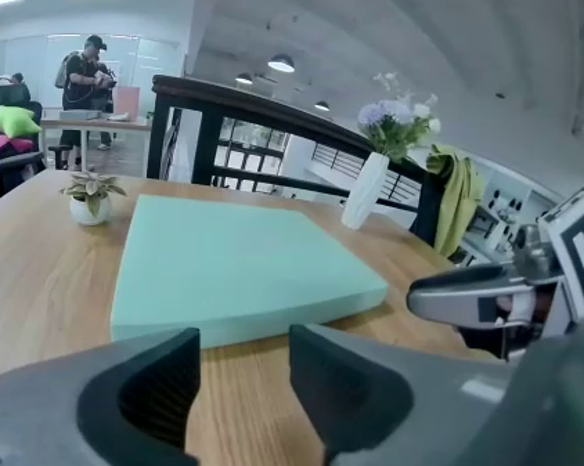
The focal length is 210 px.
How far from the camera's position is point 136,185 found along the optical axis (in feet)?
1.229

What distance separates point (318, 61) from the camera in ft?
15.679

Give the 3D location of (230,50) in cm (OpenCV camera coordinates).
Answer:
(-145.9, -511.7, 449.4)

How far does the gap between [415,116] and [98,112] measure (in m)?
2.070

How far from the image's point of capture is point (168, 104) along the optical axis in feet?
1.411

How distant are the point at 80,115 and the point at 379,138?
77.81 inches

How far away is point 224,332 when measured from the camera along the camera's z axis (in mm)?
162

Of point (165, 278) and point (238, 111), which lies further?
point (238, 111)

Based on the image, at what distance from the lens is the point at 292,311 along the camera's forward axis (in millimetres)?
197

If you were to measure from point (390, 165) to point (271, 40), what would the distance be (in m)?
5.441

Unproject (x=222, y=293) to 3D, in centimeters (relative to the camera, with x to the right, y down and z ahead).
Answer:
(-6.1, 5.5, 17.5)

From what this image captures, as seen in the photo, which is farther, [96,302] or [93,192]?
[93,192]

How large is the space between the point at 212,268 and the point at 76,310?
0.140 m

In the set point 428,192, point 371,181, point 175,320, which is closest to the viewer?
point 175,320

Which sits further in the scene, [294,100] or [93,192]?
[294,100]

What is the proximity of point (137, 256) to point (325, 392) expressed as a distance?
19.3cm

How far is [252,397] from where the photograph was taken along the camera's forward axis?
0.141 m

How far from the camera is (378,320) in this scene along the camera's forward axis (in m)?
0.284

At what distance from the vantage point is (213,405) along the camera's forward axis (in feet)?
0.406

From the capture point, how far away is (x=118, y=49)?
2.350m

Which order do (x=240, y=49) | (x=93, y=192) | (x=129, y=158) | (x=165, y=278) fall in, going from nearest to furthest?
1. (x=165, y=278)
2. (x=93, y=192)
3. (x=129, y=158)
4. (x=240, y=49)

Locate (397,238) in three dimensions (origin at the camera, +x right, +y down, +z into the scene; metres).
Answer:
(0.344, 0.019, 0.670)

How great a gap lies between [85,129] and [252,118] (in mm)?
1466
